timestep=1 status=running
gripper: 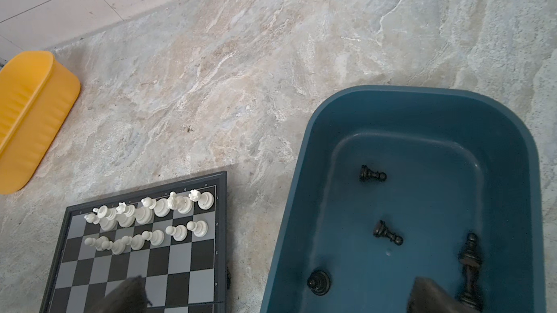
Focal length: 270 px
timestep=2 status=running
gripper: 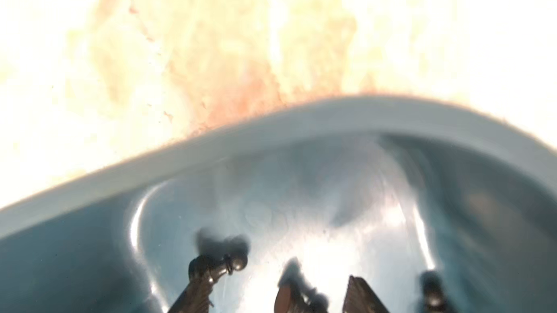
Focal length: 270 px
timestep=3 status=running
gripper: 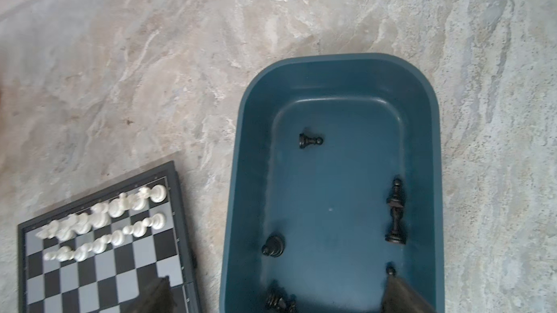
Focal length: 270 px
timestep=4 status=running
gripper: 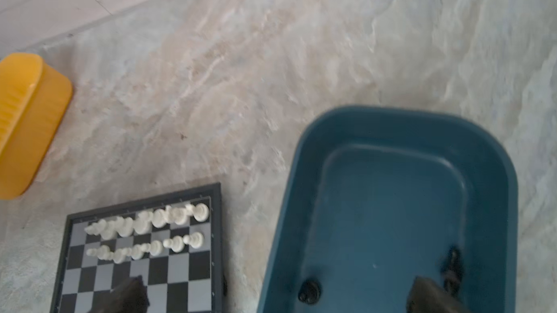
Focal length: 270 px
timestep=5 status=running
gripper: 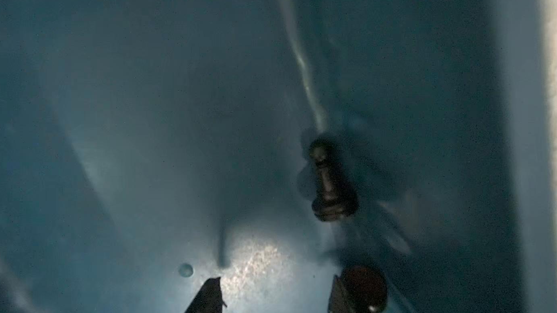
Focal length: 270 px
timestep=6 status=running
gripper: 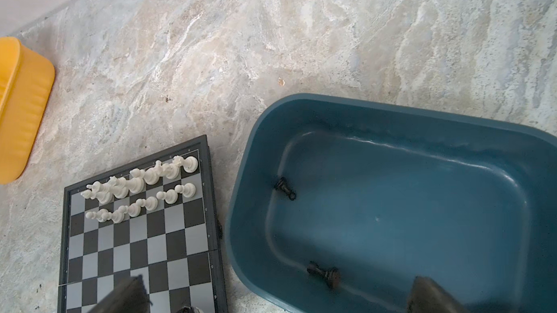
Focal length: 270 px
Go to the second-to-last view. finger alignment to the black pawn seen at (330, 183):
2 centimeters right and 3 centimeters up
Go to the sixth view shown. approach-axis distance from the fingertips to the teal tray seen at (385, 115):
15 centimeters
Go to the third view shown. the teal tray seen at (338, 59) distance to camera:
23 centimeters
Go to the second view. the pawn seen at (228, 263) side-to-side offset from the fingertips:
2 centimeters left
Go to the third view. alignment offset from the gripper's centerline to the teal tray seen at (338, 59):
6 centimeters right and 4 centimeters up
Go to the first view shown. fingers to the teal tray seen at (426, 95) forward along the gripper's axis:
16 centimeters
